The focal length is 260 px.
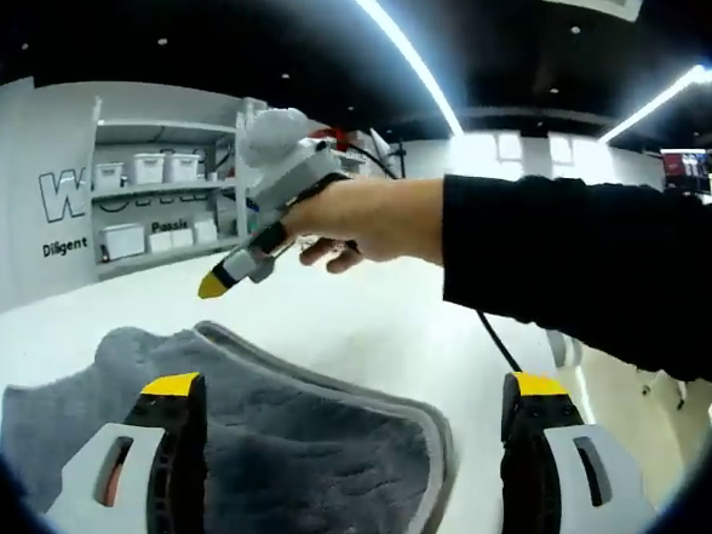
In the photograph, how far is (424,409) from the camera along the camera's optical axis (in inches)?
5.89

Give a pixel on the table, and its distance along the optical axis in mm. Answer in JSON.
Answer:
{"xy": [359, 326], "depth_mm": 341}

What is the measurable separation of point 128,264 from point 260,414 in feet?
7.161

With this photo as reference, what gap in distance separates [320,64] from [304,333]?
333.2cm

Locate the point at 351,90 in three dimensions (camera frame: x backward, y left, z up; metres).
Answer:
(-3.188, 0.050, 2.635)

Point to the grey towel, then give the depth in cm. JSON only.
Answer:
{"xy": [286, 447], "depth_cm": 13.1}

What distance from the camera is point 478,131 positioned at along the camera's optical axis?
4644mm

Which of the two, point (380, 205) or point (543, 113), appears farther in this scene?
point (543, 113)

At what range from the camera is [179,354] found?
228 mm

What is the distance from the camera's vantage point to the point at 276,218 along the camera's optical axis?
0.204 meters

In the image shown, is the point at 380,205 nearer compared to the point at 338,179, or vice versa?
the point at 380,205

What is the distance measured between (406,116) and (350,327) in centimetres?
503.7

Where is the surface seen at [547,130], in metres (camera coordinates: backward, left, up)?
(-3.659, -4.021, 2.828)

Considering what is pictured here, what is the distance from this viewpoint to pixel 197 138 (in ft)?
6.822

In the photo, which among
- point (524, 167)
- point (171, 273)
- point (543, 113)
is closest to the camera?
point (171, 273)

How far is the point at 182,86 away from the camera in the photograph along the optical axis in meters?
1.934

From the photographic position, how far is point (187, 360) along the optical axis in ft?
0.730

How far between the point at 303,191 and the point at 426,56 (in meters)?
3.463

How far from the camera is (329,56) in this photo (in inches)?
88.94
